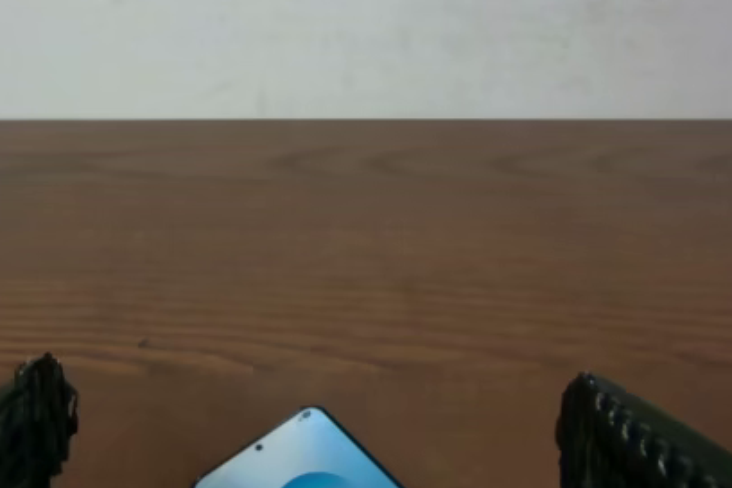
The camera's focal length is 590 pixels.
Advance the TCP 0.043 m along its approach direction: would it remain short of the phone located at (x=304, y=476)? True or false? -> True.
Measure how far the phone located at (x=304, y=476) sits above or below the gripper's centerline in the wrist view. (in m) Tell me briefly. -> Around 0.153 m down, I think.
